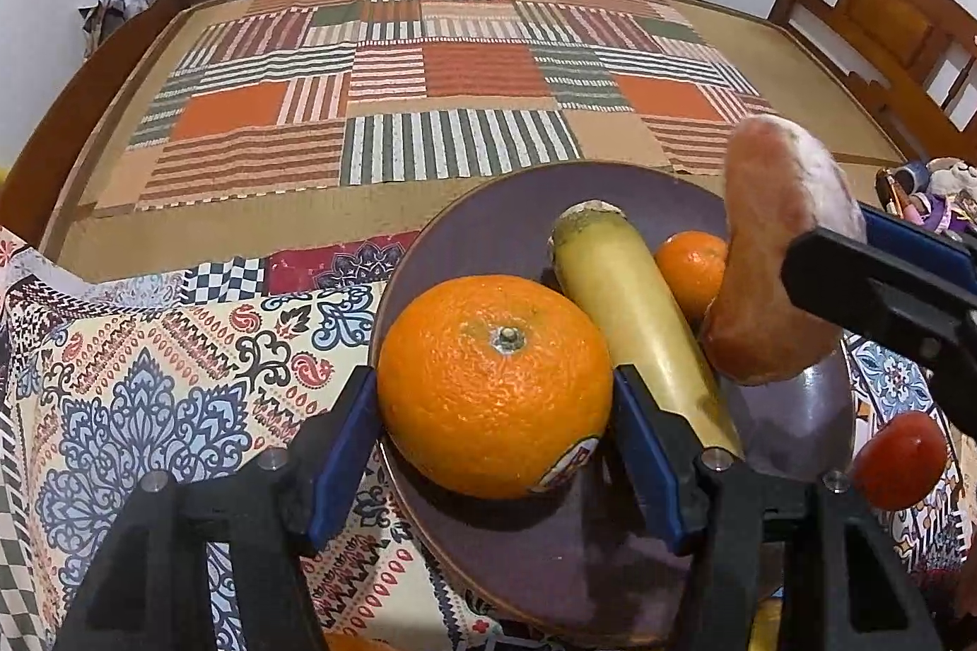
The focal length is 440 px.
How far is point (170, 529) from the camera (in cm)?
4.8
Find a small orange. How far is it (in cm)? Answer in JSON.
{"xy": [491, 372], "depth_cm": 9.3}
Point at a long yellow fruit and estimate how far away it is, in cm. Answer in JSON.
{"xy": [605, 267], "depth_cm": 14.5}
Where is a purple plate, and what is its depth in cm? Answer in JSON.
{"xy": [570, 560], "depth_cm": 10.9}
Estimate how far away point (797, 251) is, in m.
0.077
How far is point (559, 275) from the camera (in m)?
0.159
